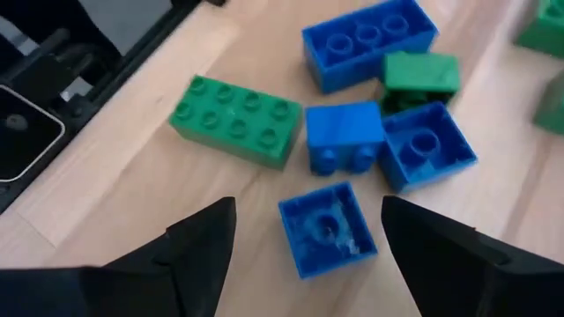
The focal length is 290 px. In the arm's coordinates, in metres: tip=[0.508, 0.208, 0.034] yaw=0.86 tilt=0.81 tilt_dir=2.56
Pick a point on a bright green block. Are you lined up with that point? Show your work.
Bright green block: at (240, 120)
Spot straight below the gripper: (312, 213)
Offset right in the picture ≈ -0.033 m
Offset up in the picture ≈ 0.046 m
Picture right, in the arm's axes = (cos(yaw), sin(yaw)) = (cos(0.86), sin(0.86)) = (0.652, 0.758)
Picture up, in the arm's axes = (-sin(yaw), cos(yaw)) = (-0.758, 0.652)
Move = offset right × picture right + offset up × picture up = -0.033 × (0.652, 0.758) + 0.046 × (-0.758, 0.652) = (-0.056, 0.005) m
Goal = tip + move = (0.508, 0.208) + (-0.056, 0.005) = (0.452, 0.213) m
Length of the move = √((-0.056)² + 0.005²) = 0.056 m
Lined up (within 0.02 m)? 0.056 ≥ 0.02, so no
